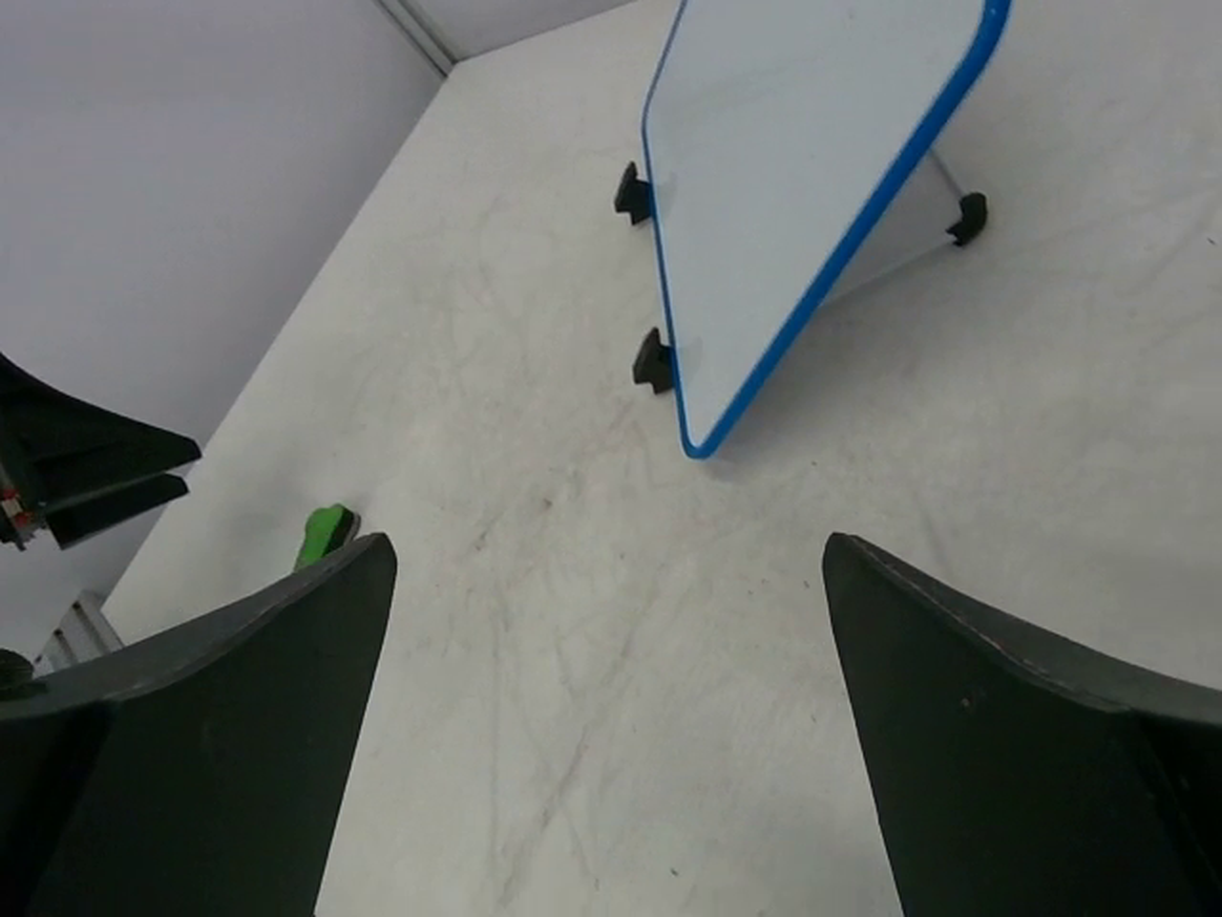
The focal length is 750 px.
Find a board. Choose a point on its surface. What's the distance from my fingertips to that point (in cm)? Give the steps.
Where the fingertips would meet: at (606, 556), depth ≈ 14.9 cm
Board: at (821, 191), depth ≈ 25.7 cm
Forward = object depth - fingertip depth = 25.7 - 14.9 = 10.8 cm
Right of the fingertips ≈ 7.4 cm
Down from the fingertips ≈ -11.3 cm
Straight-line distance = √(forward² + right² + down²) = √(10.8² + 7.4² + (-11.3)²) = 17.3 cm
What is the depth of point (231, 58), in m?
0.748
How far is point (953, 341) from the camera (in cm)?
31.7
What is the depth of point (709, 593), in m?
0.328
